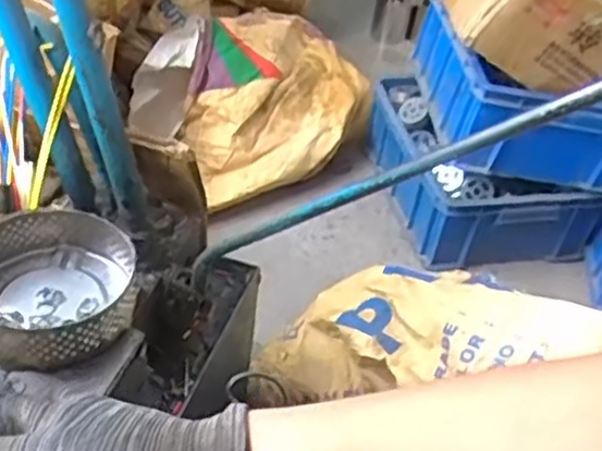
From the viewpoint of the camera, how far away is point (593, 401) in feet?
1.175

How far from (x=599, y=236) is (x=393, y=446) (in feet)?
3.635

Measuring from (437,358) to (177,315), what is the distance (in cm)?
33.3

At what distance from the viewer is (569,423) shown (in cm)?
35.5

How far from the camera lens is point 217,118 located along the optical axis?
4.462ft

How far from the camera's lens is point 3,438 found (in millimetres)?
387

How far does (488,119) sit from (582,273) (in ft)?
1.172

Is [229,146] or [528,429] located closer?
[528,429]

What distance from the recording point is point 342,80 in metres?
1.503

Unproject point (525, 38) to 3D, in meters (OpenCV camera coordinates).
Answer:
(0.324, -0.270, 1.174)

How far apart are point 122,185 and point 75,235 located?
8.8 centimetres

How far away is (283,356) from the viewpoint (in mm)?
1018

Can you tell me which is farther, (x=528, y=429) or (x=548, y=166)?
(x=548, y=166)

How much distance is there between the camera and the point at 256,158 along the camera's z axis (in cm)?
138.6

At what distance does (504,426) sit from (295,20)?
124.8 centimetres

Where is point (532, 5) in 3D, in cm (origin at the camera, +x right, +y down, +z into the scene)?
(32.2, -30.6, 113.4)

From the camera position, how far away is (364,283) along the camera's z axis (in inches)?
39.89

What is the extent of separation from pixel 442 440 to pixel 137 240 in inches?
15.65

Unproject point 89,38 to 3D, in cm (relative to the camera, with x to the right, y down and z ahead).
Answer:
(-16.0, -14.1, 56.9)

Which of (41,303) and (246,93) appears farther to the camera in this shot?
(246,93)

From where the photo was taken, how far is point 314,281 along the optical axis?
1.316 m

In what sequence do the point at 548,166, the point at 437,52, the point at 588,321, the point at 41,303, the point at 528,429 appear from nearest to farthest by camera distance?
the point at 528,429
the point at 41,303
the point at 588,321
the point at 548,166
the point at 437,52

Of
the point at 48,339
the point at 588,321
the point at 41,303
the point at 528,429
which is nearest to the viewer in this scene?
the point at 528,429
